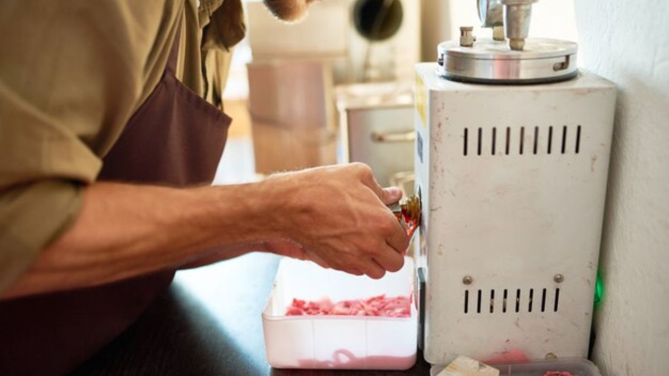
In this image, the depth of the plastic container at <337, 330> is roughly 112 cm.
Between the plastic container at <337, 330> and the spot at pixel <458, 120>, the distance is 30 cm.
The camera is separated from the spot at pixel <50, 10> by 92 cm.
The scene depth at the white machine housing is 105 cm.
The stainless steel lid lies at roughly 100 cm from the camera.
Measured from the camera, the spot at pixel <614, 59> is 104 cm away.
